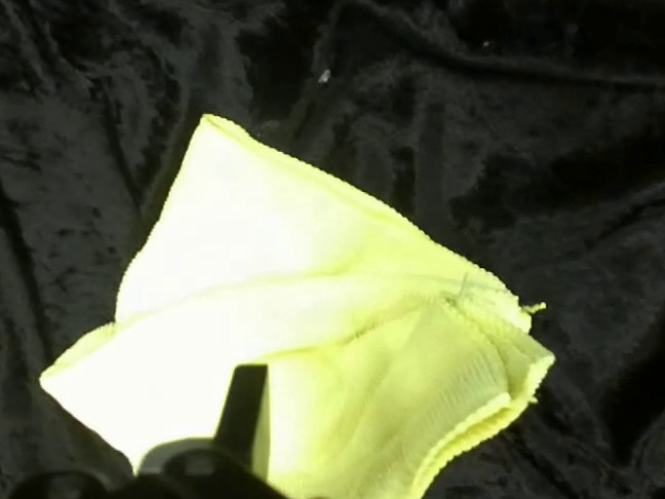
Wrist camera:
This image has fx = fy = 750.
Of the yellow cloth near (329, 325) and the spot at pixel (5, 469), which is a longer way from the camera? the spot at pixel (5, 469)
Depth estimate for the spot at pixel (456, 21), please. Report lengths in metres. 0.273 metres
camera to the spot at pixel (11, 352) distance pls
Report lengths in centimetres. 32.8 centimetres
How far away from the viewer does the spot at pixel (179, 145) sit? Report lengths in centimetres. 29.9 centimetres
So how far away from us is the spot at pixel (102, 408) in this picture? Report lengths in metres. 0.305 metres
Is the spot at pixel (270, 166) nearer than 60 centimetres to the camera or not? yes
